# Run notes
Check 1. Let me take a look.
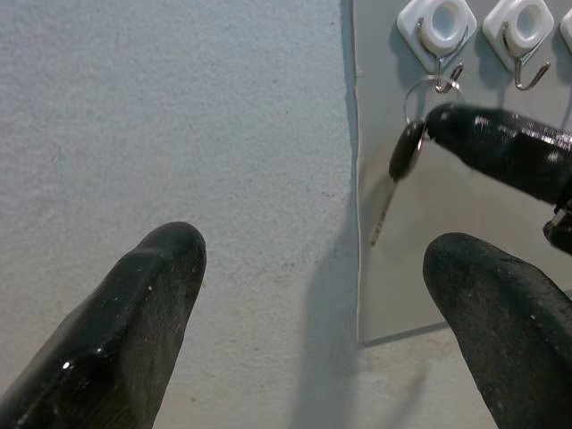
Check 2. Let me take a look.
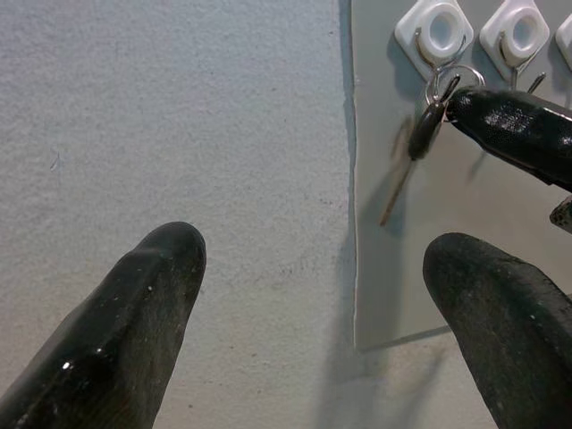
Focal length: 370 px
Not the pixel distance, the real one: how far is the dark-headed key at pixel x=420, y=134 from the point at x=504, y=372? 0.163 meters.
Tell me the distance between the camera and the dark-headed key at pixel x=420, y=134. 0.209 meters.
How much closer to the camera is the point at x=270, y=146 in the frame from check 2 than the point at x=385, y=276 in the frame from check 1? 0.041 meters.
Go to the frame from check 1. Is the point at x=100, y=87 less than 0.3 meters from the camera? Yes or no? Yes.
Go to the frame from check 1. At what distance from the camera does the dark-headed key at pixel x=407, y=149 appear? 0.209 meters.
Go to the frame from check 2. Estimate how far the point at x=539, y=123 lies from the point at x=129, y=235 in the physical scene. 0.195 meters.
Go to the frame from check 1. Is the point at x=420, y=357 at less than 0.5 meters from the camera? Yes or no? Yes.
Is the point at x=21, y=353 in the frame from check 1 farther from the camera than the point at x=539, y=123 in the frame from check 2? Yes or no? Yes.
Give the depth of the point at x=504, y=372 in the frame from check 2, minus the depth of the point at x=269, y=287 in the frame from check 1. -0.145 meters.
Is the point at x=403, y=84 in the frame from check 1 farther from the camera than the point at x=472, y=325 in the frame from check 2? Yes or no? Yes.
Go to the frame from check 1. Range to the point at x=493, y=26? 0.210 meters.
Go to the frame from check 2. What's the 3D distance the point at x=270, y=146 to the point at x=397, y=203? 0.086 meters.
